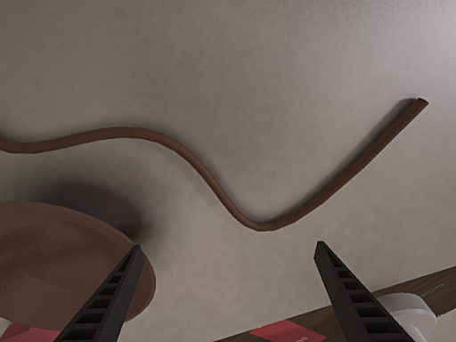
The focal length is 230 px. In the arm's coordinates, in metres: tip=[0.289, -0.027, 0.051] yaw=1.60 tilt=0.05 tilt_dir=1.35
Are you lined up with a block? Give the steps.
Block: at (28, 334)
Going straight down, the gripper lands at: (225, 207)
Error right in the image ≈ -0.188 m
Error up in the image ≈ -0.129 m
Image right, in the arm's axes = (cos(yaw), sin(yaw)) = (cos(1.60), sin(1.60)) = (-0.029, 1.000)
Image up, in the arm's axes = (-sin(yaw), cos(yaw)) = (-1.000, -0.029)
Move = error right × image right + error up × image up = -0.188 × (-0.029, 1.000) + (-0.129) × (-1.000, -0.029) = (0.134, -0.184) m
Target = tip + move = (0.289, -0.027) + (0.134, -0.184) = (0.423, -0.211) m
Length of the move = √(0.134² + (-0.184)²) = 0.228 m
Lined up (within 0.02 m)? 0.228 ≥ 0.02, so no
